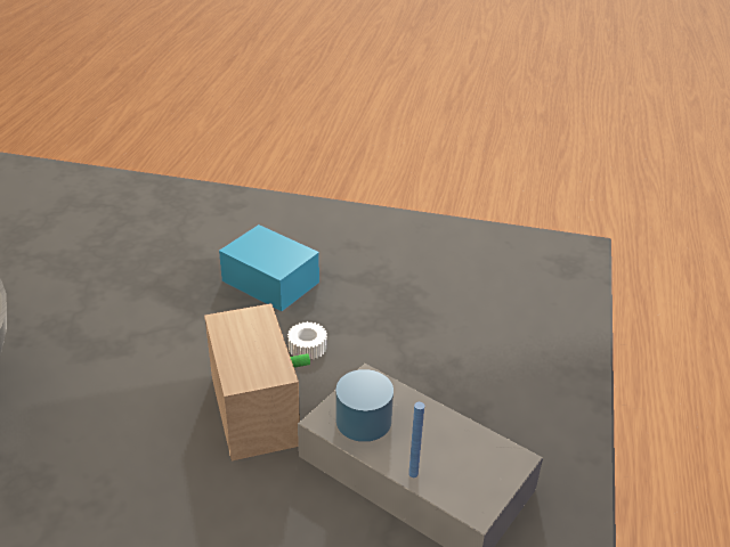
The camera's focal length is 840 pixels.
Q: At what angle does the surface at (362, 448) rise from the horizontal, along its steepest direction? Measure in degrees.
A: 0
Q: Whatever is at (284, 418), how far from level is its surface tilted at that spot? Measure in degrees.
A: 90
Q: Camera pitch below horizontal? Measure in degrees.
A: 37
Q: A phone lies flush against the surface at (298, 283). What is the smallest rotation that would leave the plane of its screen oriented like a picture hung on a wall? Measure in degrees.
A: 0
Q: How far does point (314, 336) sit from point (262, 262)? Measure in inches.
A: 3
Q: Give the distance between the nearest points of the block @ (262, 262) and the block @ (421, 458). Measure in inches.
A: 4
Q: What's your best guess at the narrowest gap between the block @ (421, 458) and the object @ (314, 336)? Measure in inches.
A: 2
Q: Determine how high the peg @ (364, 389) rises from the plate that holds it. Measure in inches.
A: 1
